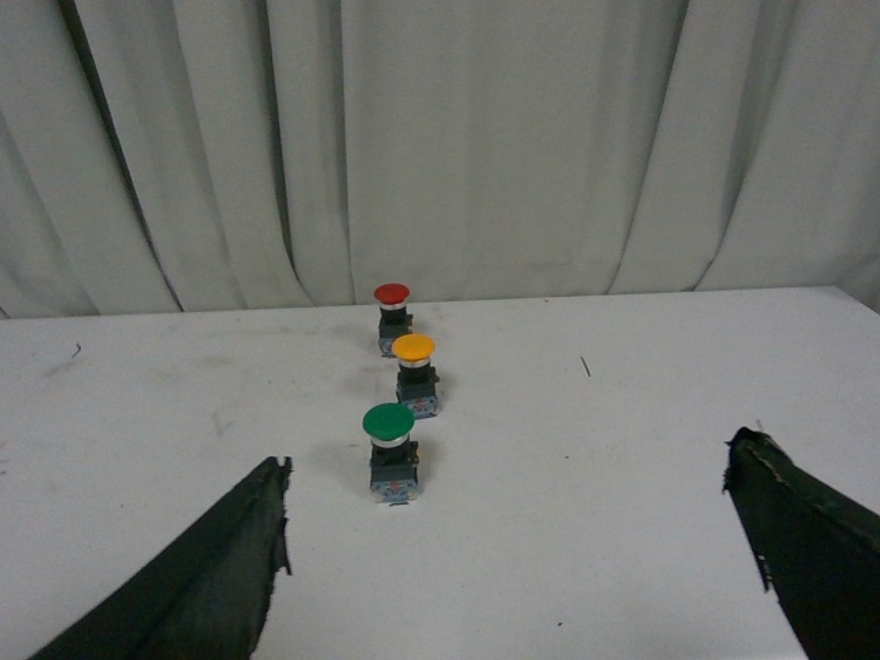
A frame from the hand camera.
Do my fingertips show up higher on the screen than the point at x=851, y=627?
yes
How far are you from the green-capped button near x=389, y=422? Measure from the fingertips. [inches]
roughly 12 in
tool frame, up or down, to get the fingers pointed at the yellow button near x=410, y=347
down
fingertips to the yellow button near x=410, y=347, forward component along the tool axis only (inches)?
roughly 13 in
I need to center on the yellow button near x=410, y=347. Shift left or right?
left
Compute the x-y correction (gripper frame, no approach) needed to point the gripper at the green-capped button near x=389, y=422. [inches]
2 in to the left and 7 in down
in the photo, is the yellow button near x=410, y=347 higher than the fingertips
yes
